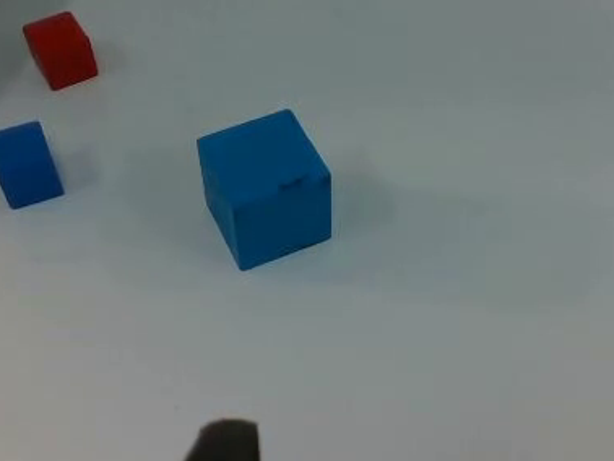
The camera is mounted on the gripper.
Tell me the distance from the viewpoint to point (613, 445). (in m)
0.420 metres.

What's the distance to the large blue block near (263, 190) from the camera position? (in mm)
451 millimetres.

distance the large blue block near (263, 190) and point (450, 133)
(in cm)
13.8 centimetres.

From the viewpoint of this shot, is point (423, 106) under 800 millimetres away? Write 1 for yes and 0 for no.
1

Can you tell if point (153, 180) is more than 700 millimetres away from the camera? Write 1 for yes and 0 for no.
0

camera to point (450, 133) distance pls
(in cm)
54.2 centimetres.

